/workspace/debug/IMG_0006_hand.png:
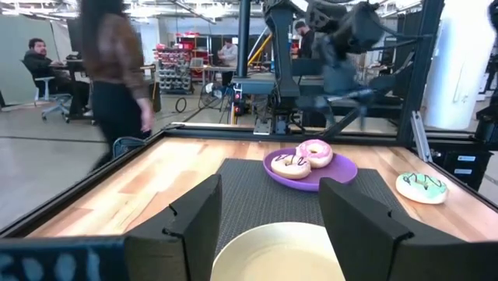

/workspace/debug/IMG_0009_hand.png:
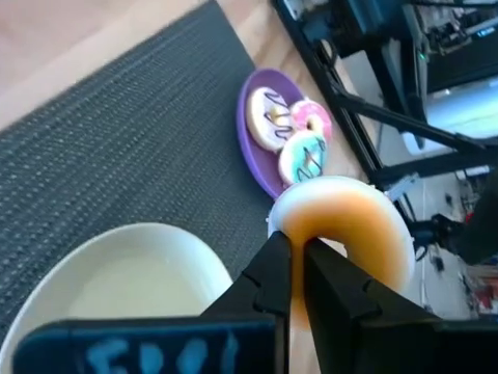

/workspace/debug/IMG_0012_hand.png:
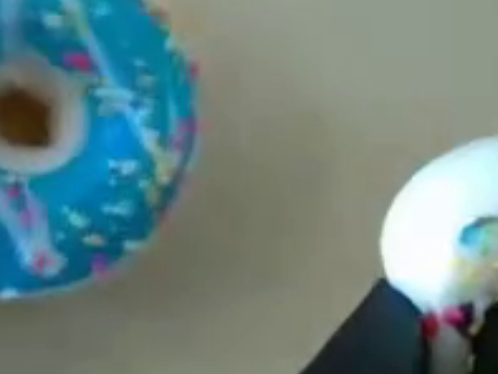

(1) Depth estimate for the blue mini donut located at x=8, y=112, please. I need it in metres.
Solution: Estimated at 0.115 meters.
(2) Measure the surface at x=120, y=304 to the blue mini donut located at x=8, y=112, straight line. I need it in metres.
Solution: Around 0.034 meters.
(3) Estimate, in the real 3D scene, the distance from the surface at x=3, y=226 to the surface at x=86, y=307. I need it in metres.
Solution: About 0.022 meters, straight-line.
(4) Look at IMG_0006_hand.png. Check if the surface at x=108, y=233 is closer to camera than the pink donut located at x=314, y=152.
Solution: yes
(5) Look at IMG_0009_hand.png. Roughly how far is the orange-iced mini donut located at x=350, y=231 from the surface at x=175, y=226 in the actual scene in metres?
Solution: ~0.270 meters
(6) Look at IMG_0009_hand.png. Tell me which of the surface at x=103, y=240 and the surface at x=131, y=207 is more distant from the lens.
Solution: The surface at x=131, y=207 sits farther back.
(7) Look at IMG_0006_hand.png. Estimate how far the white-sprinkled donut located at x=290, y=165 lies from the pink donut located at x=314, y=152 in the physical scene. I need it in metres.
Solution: Approximately 0.084 meters.
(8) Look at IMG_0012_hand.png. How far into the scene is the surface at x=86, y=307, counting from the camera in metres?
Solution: The surface at x=86, y=307 sits about 0.128 meters away.
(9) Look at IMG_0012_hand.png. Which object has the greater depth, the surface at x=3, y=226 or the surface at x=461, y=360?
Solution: It would be the surface at x=3, y=226.
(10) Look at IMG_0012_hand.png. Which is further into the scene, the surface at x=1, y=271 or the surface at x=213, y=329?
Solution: Farther: the surface at x=213, y=329
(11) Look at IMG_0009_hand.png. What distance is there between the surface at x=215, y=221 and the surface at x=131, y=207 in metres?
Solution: About 0.108 meters, straight-line.
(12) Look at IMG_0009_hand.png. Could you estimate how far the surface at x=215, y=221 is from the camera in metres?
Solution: The surface at x=215, y=221 sits about 0.396 meters away.
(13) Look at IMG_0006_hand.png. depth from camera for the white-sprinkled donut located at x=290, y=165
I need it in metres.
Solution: 0.518 meters, roughly.
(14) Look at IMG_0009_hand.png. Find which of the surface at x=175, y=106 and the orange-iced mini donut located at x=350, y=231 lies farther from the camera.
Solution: I think the surface at x=175, y=106.
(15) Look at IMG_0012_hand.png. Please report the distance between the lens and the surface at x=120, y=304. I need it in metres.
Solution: Depth: 0.130 meters.
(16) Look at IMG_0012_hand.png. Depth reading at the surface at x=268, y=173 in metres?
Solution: Around 0.142 meters.
